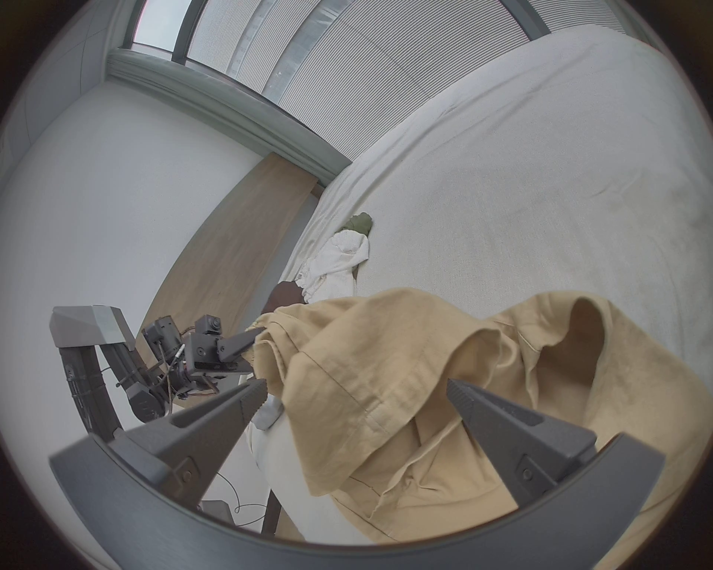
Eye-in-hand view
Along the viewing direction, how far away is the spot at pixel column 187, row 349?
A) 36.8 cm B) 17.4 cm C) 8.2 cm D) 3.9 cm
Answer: B
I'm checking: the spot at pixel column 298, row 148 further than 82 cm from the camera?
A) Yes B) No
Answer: A
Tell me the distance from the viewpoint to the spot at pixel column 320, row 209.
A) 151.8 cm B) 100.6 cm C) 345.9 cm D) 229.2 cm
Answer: B
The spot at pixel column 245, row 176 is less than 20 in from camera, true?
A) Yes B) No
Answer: B
